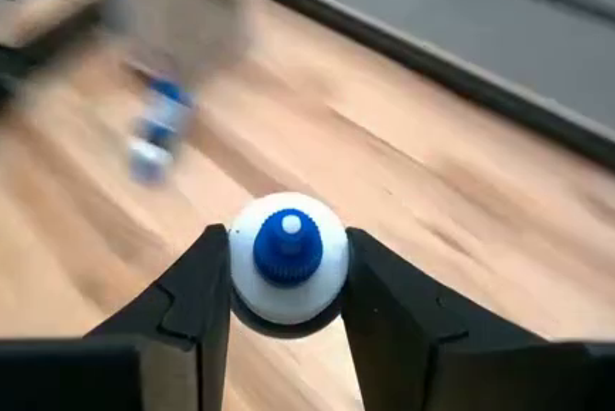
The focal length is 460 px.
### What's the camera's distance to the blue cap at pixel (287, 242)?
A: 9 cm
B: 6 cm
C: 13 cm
A

